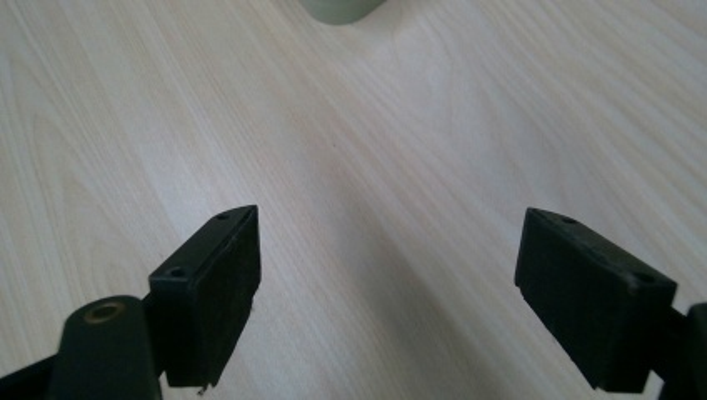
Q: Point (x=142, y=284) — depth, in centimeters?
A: 16.4
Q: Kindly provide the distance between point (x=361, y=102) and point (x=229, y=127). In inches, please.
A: 2.6
